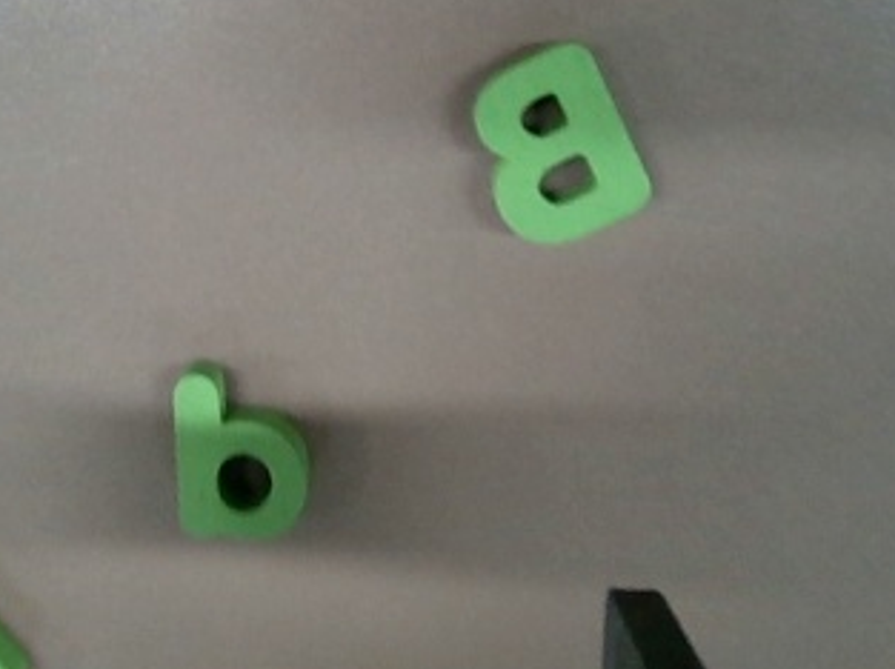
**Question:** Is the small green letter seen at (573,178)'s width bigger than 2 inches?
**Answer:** No.

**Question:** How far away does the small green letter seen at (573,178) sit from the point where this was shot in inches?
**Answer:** 7.6 inches.

